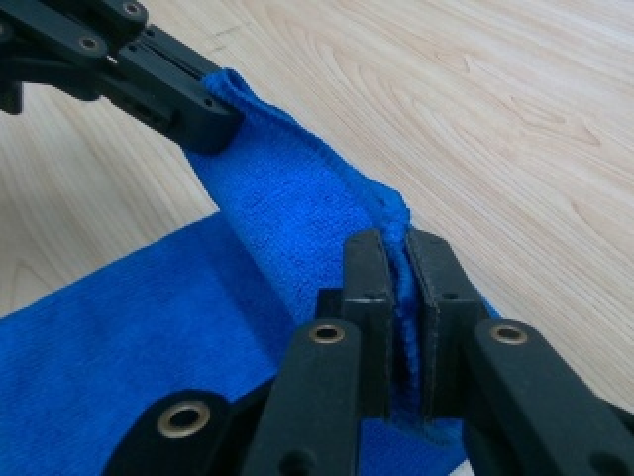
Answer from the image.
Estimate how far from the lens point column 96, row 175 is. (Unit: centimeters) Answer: The depth is 26.2 cm.
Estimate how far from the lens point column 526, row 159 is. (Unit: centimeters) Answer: The depth is 22.9 cm.
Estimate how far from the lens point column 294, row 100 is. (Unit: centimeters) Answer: The depth is 28.6 cm.
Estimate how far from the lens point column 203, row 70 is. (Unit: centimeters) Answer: The depth is 15.1 cm.
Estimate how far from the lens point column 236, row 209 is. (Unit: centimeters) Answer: The depth is 14.5 cm.
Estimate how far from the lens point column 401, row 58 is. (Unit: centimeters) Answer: The depth is 30.2 cm.
